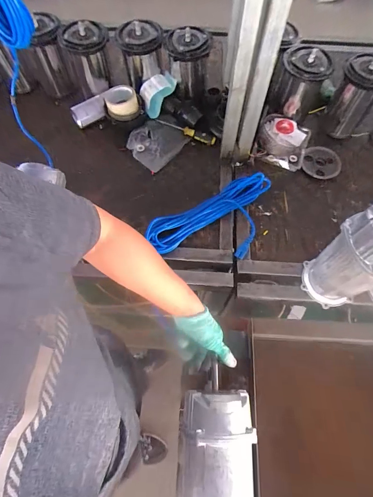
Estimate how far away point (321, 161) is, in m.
0.880
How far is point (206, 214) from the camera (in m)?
0.731
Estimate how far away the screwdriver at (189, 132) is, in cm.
91.3
